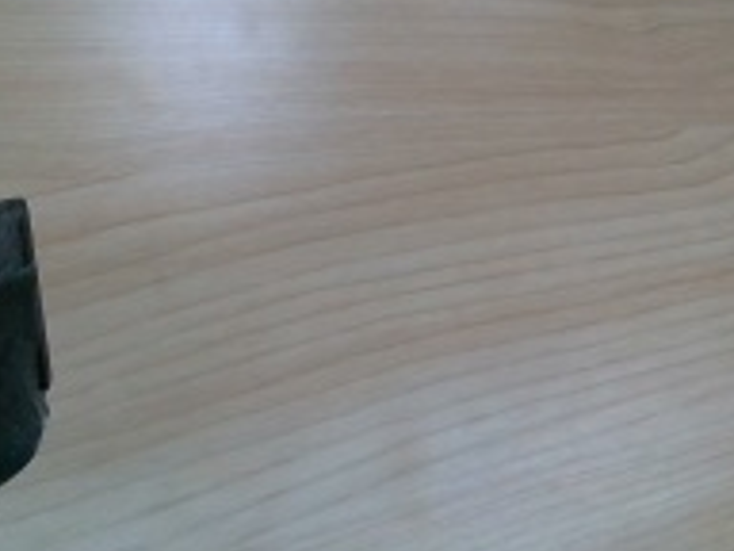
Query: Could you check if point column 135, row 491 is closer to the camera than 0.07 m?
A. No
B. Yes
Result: A
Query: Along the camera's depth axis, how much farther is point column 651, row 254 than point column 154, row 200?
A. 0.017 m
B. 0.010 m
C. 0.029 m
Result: C
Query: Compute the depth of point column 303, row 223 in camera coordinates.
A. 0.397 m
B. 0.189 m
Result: B
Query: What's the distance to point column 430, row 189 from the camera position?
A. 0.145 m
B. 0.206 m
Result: B
